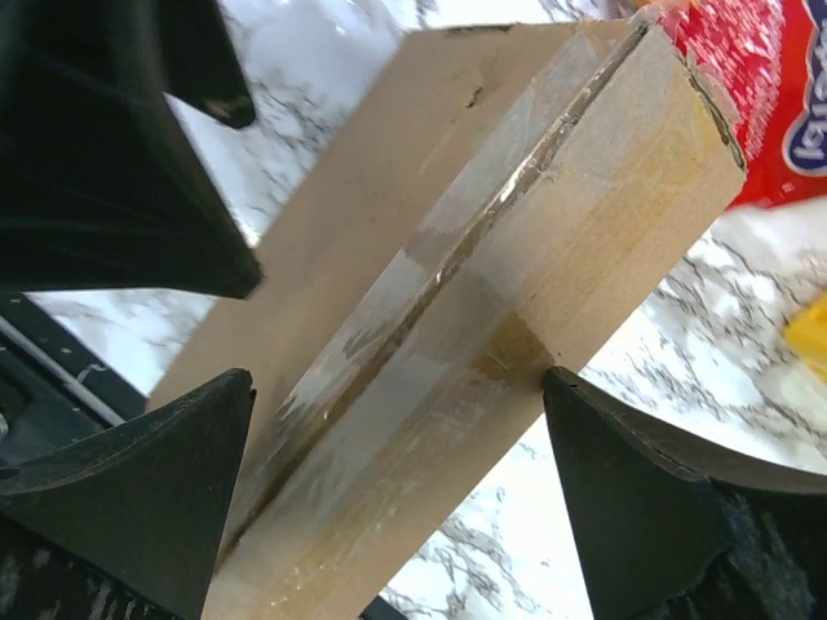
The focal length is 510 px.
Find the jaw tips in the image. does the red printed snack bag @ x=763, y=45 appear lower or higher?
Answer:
higher
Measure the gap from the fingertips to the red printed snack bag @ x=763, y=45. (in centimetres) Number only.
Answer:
24.4
